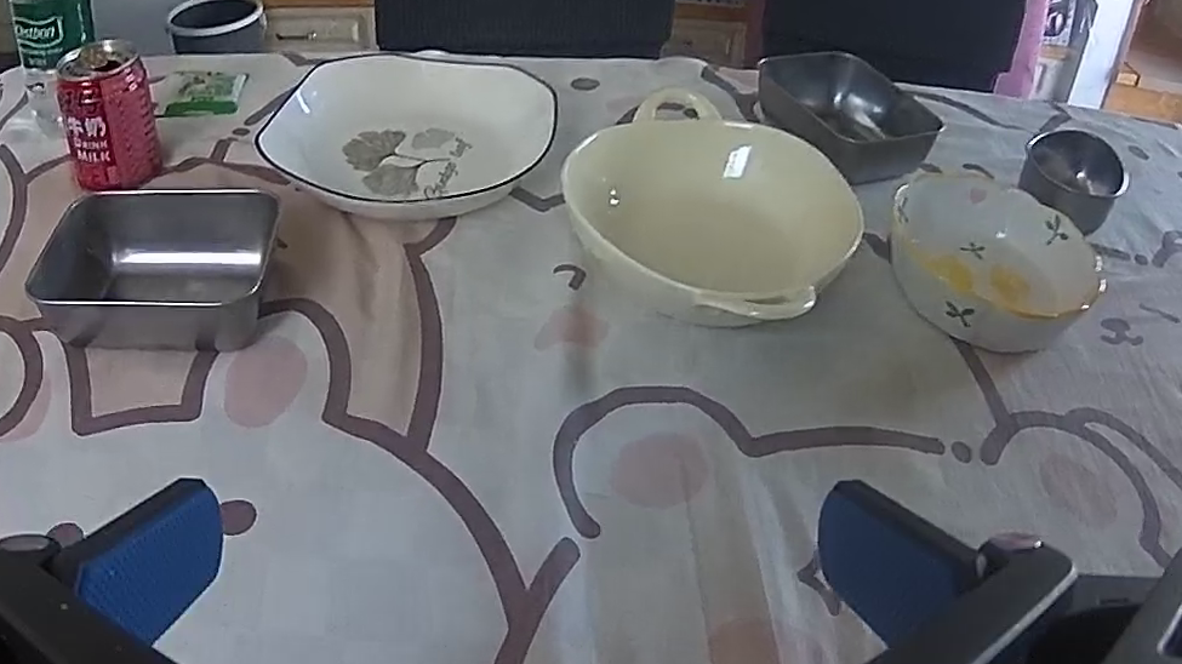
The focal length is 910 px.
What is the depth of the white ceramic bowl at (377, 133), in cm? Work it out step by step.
Physical size ≈ 21.1 cm
Edge pixels: (263, 128), (549, 148)
Apparent size = √((549 − 263)² + (148 − 128)²) = 287 px
Depth = focal length × physical size ÷ apparent size = 910 × 21.1 ÷ 287 = 66.9 cm
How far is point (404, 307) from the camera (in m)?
0.508
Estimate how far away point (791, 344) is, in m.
0.495
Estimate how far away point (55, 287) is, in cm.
46.5
